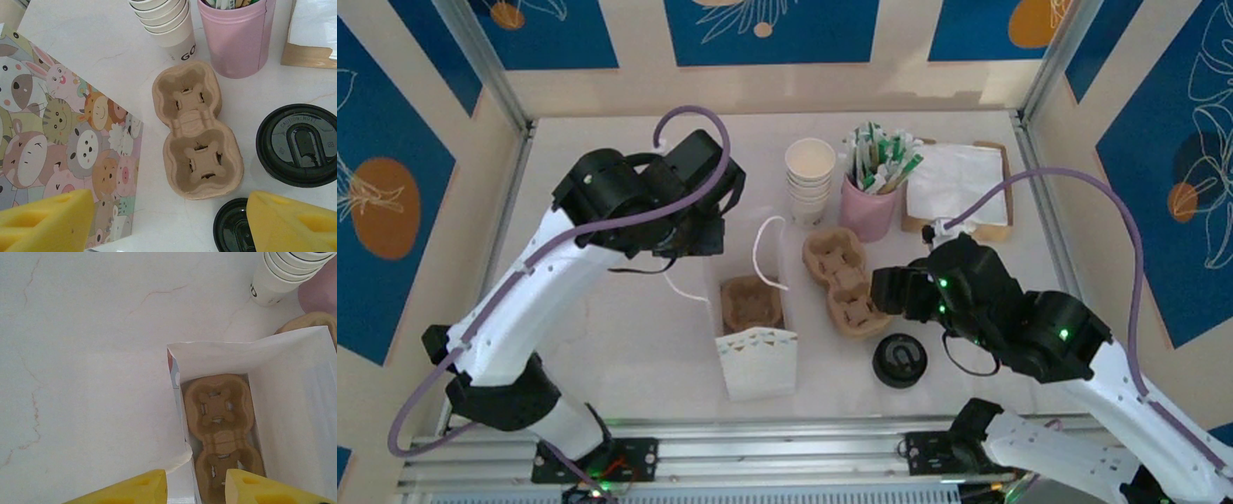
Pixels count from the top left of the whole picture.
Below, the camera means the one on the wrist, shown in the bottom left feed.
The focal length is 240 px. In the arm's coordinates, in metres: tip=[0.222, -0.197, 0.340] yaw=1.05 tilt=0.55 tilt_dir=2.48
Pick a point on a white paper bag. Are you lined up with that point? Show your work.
White paper bag: pixel (300, 381)
Going straight down, the gripper lands at: (180, 431)
Error right in the picture ≈ 0.108 m
Error up in the picture ≈ 0.056 m
Picture right, in the arm's axes = (cos(yaw), sin(yaw)) = (cos(1.05), sin(1.05)) = (0.498, 0.867)
Picture up, in the arm's axes = (-sin(yaw), cos(yaw)) = (-0.867, 0.498)
Move = error right × picture right + error up × picture up = 0.108 × (0.498, 0.867) + 0.056 × (-0.867, 0.498) = (0.005, 0.122) m
Goal = tip + move = (0.222, -0.197) + (0.005, 0.122) = (0.227, -0.075) m
Distance to move = √(0.005² + 0.122²) = 0.122 m
Lined up (within 0.02 m)? 0.122 ≥ 0.02, so no
